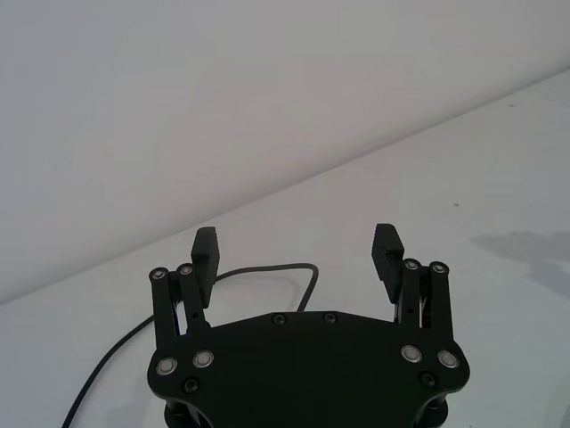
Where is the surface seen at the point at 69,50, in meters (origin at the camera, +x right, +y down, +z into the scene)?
(-0.232, -0.169, 0.370)

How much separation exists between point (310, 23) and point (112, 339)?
0.461m

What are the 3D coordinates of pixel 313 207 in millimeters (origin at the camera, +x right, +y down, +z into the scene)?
(36, -2, 481)

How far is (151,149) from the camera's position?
1.450 feet

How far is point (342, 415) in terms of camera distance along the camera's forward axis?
95mm

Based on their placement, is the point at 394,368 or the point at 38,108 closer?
the point at 394,368

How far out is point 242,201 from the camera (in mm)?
526

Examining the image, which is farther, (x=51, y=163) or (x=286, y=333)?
(x=51, y=163)

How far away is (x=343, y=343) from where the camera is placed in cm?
11.3

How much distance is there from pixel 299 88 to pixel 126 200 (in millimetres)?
283

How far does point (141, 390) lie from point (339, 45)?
1.626 feet

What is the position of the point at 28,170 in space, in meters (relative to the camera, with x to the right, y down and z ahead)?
(-0.288, -0.042, 0.388)

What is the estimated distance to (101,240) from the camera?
44.9 cm

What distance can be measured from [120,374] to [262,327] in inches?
10.68

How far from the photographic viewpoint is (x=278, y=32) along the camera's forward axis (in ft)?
1.533

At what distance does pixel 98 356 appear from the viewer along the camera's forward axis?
0.345m

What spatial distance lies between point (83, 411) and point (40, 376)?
79 millimetres

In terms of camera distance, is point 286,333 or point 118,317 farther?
point 118,317

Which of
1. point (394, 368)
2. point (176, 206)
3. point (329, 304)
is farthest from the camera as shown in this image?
point (176, 206)

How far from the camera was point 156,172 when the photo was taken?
453 mm

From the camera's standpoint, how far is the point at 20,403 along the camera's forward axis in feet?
1.029

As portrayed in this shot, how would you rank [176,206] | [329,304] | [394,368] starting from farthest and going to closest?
[176,206], [329,304], [394,368]

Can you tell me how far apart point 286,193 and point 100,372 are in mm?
317
